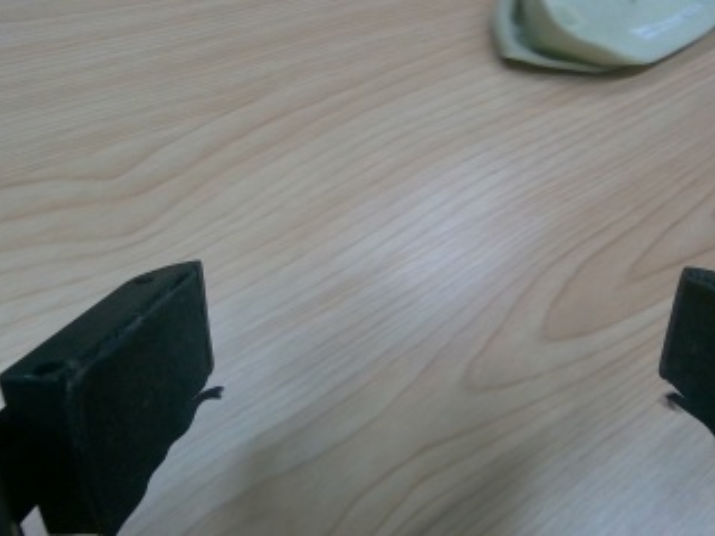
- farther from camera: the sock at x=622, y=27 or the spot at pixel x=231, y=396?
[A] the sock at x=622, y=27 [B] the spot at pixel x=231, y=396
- [A] the sock at x=622, y=27
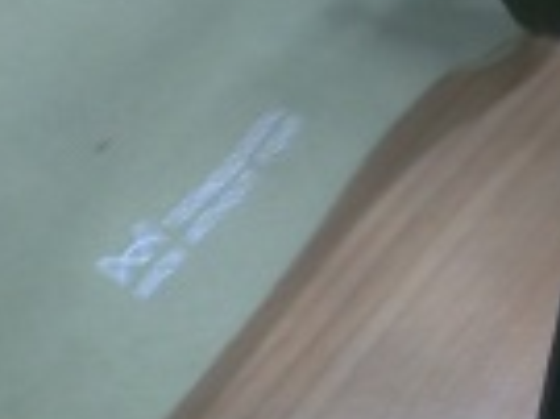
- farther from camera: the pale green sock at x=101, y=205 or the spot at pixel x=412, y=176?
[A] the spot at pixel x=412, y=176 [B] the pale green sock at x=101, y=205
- [A] the spot at pixel x=412, y=176
